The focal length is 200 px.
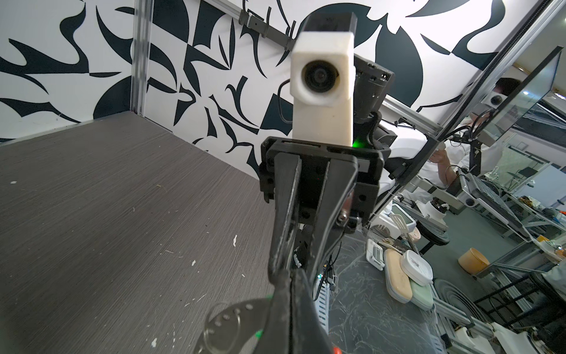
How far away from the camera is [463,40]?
0.55 meters

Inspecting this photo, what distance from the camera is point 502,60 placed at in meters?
0.53

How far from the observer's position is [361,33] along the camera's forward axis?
0.58m

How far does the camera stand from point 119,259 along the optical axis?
1.255ft

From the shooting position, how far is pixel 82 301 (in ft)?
1.05

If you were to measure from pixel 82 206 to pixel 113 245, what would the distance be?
119mm

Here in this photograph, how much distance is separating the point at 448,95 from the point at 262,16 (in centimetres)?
60.9

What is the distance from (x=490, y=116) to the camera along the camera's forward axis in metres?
0.46

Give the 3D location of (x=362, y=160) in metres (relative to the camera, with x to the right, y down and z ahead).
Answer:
(0.056, -0.006, 0.155)

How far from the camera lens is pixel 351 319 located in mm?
498

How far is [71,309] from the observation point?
0.31 metres

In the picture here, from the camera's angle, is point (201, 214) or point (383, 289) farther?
point (383, 289)

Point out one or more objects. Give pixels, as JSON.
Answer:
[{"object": "keyring", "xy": [228, 319]}]

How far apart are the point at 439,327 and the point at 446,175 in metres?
0.45

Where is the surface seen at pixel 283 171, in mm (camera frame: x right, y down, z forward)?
(-5, 1, 139)

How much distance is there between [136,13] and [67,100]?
32.4cm

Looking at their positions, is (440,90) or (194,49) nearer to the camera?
(440,90)

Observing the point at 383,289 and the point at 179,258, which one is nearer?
the point at 179,258
